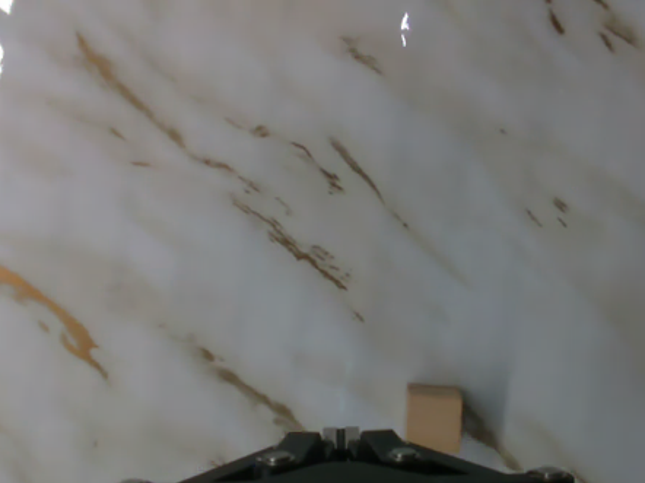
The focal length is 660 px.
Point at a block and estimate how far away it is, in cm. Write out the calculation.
Position in the image: (434, 402)
Edges: (408, 417), (462, 420)
Size in pixels = sqrt((462 - 408)^2 + (420 - 417)^2) = 54 px
Real size ≈ 2.9 cm
Depth = focal length * real size / size in pixels = 660 * 2.9 / 54 = 35.4 cm
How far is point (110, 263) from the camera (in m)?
0.404
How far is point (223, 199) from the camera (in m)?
0.399
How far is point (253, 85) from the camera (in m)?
0.398
